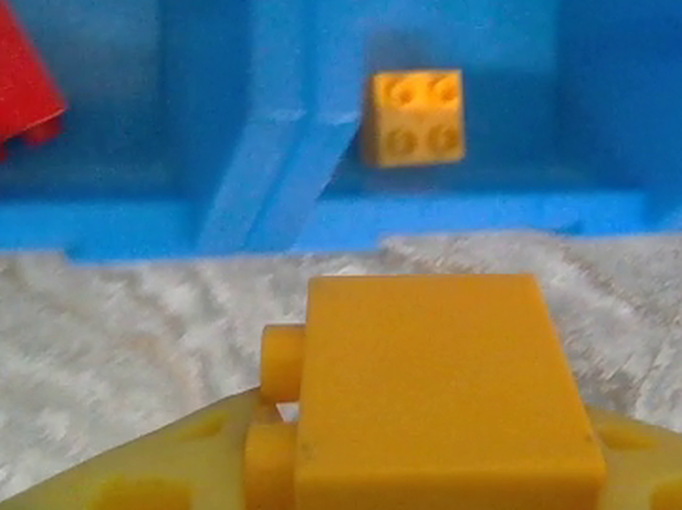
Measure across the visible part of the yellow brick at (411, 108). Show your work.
Actual span: about 3.1 cm
Edges: (410, 71), (413, 164)
Span in pixels = sqrt((413 - 410)^2 + (164 - 71)^2) = 93 px
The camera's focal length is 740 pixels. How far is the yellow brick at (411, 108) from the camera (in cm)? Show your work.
Distance from the camera = focal length * actual span / span in pixels = 740 * 3.1 / 93 = 24.7 cm
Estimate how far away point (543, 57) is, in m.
0.298
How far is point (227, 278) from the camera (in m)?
0.251
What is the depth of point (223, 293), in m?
0.251
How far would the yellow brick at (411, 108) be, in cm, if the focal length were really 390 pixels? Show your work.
Distance from the camera = focal length * actual span / span in pixels = 390 * 3.1 / 93 = 13.0 cm
